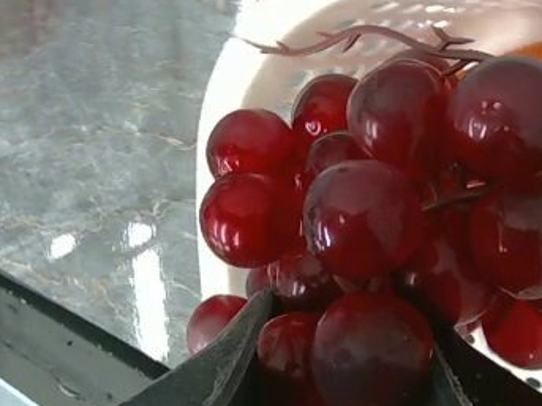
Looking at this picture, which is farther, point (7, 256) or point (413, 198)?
point (7, 256)

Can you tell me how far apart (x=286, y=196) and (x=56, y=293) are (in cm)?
37.8

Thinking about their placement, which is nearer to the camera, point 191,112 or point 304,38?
point 304,38

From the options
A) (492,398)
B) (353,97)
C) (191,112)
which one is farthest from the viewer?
(191,112)

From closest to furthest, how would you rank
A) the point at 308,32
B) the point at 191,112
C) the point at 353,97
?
the point at 353,97 → the point at 308,32 → the point at 191,112

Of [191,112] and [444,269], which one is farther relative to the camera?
[191,112]

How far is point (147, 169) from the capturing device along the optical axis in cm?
35.4

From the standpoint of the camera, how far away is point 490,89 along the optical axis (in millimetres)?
115

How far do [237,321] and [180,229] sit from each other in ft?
0.764

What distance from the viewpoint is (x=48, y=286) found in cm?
48.0

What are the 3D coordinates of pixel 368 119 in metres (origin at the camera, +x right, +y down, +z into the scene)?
(0.020, -0.017, 0.126)

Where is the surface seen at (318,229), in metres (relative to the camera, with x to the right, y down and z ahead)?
(0.009, 0.005, 0.115)

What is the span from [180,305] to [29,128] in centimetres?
14.9

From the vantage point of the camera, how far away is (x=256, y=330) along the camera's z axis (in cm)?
12.0

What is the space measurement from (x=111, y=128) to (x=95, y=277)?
0.119 m

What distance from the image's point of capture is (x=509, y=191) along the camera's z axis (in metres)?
0.115

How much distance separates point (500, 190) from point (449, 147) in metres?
0.014

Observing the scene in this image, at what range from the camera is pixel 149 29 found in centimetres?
31.2

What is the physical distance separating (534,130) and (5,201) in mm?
429

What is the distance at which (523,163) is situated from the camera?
0.377 ft

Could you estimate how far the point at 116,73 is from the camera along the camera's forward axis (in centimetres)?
33.9

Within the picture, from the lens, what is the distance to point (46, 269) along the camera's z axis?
1.544 feet

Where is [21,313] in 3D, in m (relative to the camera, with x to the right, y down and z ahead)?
(-0.201, 0.090, 0.526)
